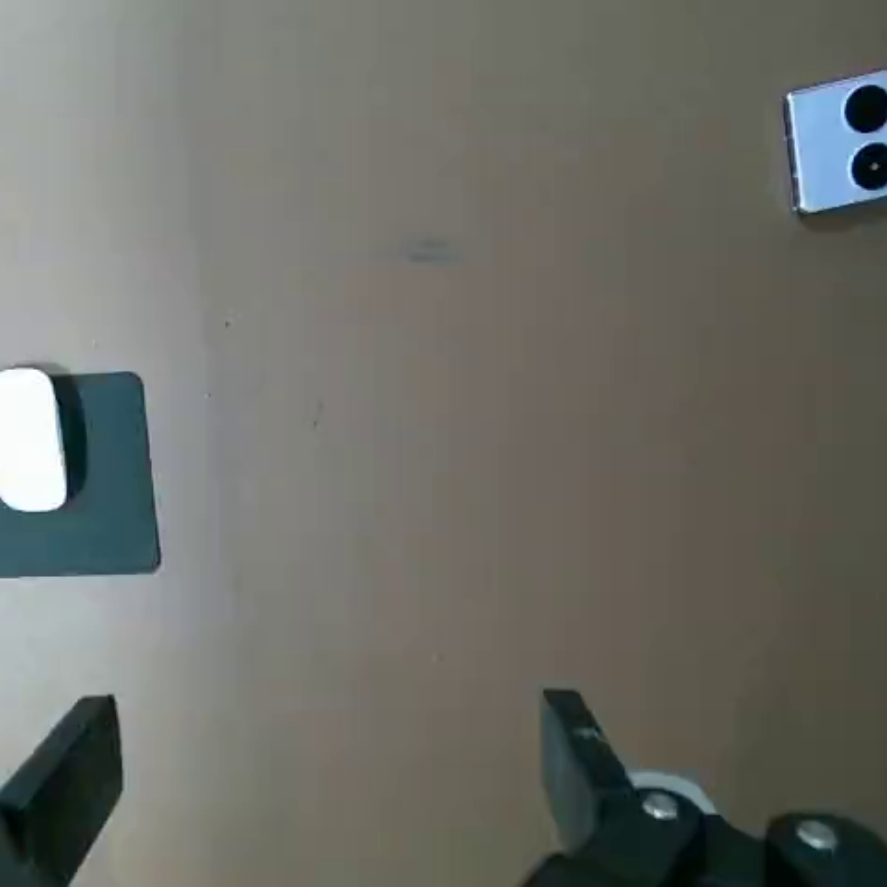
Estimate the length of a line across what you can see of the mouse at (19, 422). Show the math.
Real span ≈ 11.3 cm
Opposite edges: (12, 368), (32, 511)
Span in pixels = √((32 - 12)² + (511 - 368)²) = 144 px
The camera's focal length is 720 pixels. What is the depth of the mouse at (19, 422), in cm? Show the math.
Distance from the camera = focal length × real span / span in pixels = 720 × 11.3 / 144 = 56.5 cm
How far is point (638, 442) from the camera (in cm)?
55.7
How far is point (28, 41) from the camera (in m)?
0.521
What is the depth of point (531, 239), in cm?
53.4
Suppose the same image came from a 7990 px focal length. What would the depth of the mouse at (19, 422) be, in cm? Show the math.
Distance from the camera = focal length × real span / span in pixels = 7990 × 11.3 / 144 = 627.0 cm
